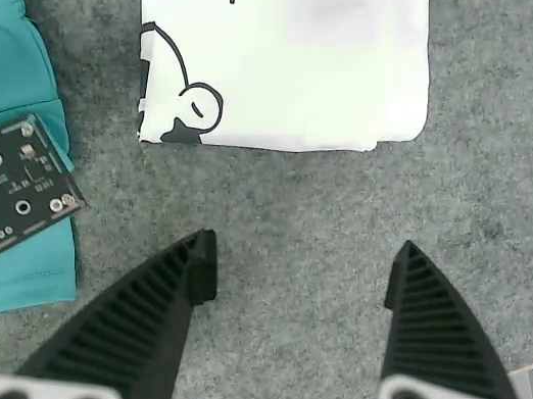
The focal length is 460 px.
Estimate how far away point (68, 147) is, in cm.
25.8
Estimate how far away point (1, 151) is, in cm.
15.3
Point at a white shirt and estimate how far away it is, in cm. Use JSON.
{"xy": [288, 37], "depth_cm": 25.3}
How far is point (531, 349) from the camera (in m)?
0.32
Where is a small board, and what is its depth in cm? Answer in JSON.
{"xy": [2, 185], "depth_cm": 15.2}
